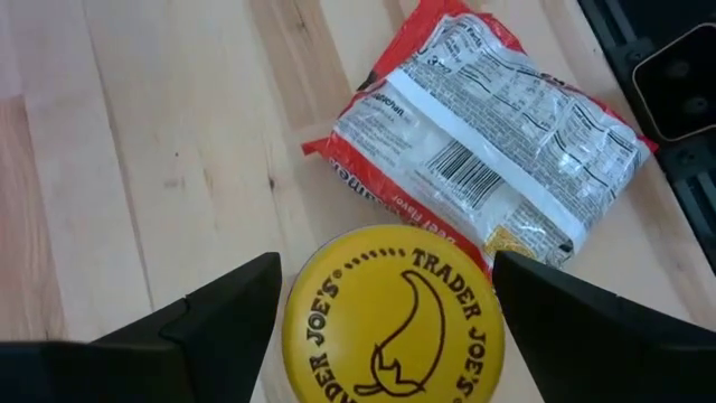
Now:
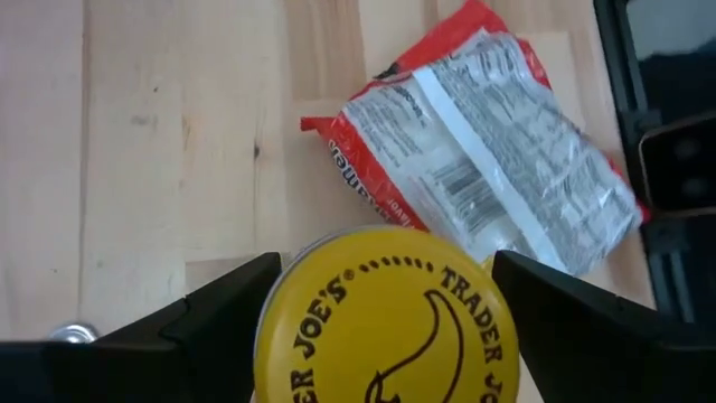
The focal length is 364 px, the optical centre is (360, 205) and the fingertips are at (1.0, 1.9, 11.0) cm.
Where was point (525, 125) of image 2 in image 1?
[504, 94]
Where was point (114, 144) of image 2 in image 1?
[155, 209]
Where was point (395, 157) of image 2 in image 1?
[389, 157]
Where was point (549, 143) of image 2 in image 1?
[532, 104]
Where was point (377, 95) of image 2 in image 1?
[361, 107]
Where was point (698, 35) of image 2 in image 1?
out of view
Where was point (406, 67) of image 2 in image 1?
[381, 73]
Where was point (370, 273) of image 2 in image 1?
[354, 269]
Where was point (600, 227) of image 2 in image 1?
[604, 170]
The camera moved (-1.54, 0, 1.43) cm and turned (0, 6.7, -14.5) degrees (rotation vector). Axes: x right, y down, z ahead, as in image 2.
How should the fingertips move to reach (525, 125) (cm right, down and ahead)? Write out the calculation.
Same point in image 1: (504, 94)
Lens distortion: small
Corrected for the turn = (504, 94) rotated by (0, -6.7, 14.5) degrees = (479, 131)
Shift in x = 479 - 525 = -46 px
Pixels from centre = 479 - 360 = 119 px
Depth = (focal length · move right - pixels from centre · move ahead) / shift = (364 · (-1.54) - 119 · 1.43) / (-46) = (-560.56 - 170.17) / (-46) = -730.73 / (-46) = 15.9 cm
Right of the camera = (x - centre x) · depth / focal length = (525 - 360) · 15.9 / 364 = 7.2 cm
Down from the camera = (y - centre y) · depth / focal length = (125 - 205) · 15.9 / 364 = -3.5 cm
Offset = (right, down, depth) - fingertips = (7.2, -3.5, 15.9) - (1.0, 1.9, 11.0) = (6.2, -5.4, 4.9) cm
Between the fingers? no
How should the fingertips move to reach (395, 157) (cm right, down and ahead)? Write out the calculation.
Same point in image 1: (389, 157)
Lens distortion: small
Corrected for the turn = (389, 157) rotated by (0, -6.7, 14.5) degrees = (358, 161)
Shift in x = 358 - 395 = -37 px
Pixels from centre = 358 - 360 = -2 px
Depth = (focal length · move right - pixels from centre · move ahead) / shift = (364 · (-1.54) - (-2) · 1.43) / (-37) = (-560.56 - (-2.86)) / (-37) = -557.7 / (-37) = 15.1 cm
Right of the camera = (x - centre x) · depth / focal length = (395 - 360) · 15.1 / 364 = 1.5 cm
Down from the camera = (y - centre y) · depth / focal length = (157 - 205) · 15.1 / 364 = -2.0 cm
Offset = (right, down, depth) - fingertips = (1.5, -2.0, 15.1) - (1.0, 1.9, 11.0) = (0.5, -3.9, 4.1) cm
Between the fingers? no
